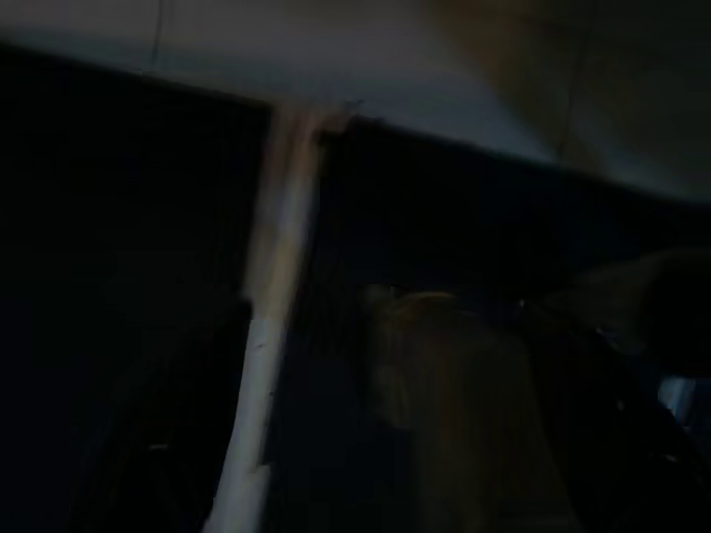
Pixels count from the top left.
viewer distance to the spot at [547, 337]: 9.6 cm
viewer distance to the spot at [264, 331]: 58.4 cm
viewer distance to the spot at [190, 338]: 8.6 cm
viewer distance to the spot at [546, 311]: 9.9 cm
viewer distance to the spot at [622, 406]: 7.3 cm
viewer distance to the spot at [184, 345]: 8.3 cm
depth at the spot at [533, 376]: 10.2 cm
